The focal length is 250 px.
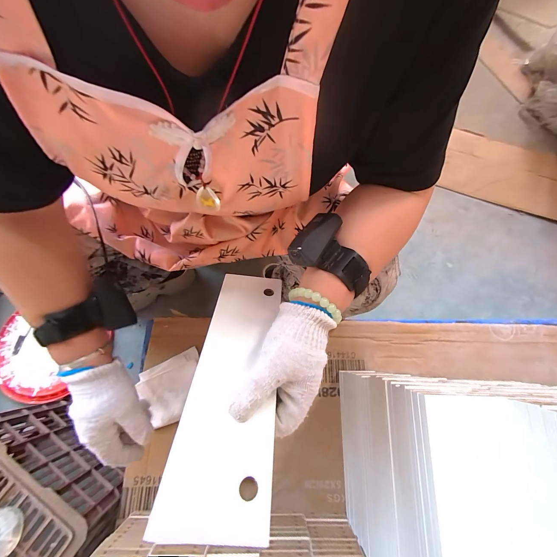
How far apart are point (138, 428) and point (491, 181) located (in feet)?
4.304

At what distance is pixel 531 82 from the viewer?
108.5 cm

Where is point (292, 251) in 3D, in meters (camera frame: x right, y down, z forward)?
(0.014, -0.028, 0.257)

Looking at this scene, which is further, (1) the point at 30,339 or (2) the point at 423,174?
(1) the point at 30,339

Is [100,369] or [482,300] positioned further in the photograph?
[482,300]

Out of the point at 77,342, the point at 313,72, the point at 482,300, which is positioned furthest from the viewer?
the point at 482,300

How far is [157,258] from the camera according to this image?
0.397m

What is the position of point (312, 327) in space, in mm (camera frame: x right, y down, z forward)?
(33, 48, 245)

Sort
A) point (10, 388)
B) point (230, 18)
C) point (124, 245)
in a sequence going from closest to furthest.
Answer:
point (230, 18)
point (124, 245)
point (10, 388)

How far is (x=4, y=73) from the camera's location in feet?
0.513

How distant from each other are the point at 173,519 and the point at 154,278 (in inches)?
21.04

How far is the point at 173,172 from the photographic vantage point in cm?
23.4

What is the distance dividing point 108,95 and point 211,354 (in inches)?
9.07

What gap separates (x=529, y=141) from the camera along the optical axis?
997 mm

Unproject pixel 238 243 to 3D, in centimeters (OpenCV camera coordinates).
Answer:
(-6.4, -5.4, 39.2)

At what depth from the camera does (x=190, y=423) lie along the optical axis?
0.216m

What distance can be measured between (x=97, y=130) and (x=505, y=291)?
3.639 feet

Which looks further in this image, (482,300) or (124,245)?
(482,300)

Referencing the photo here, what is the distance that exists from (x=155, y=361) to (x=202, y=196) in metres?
0.450

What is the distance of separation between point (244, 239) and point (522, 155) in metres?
1.244

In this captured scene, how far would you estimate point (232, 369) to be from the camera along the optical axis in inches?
10.20

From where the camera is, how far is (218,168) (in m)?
0.241

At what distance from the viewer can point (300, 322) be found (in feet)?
0.804
